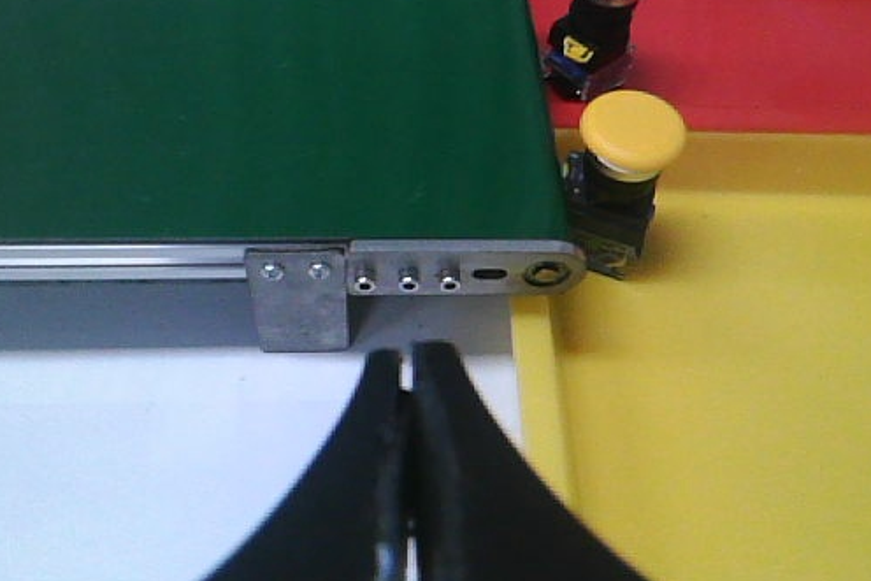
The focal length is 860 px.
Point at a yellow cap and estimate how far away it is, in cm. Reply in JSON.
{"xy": [633, 129], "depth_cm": 31.1}
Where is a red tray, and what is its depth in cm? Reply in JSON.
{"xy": [808, 6], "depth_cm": 48.3}
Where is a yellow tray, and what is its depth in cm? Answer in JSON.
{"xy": [750, 409], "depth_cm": 32.8}
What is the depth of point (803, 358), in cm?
34.2
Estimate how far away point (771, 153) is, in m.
0.380
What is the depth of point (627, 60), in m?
0.413
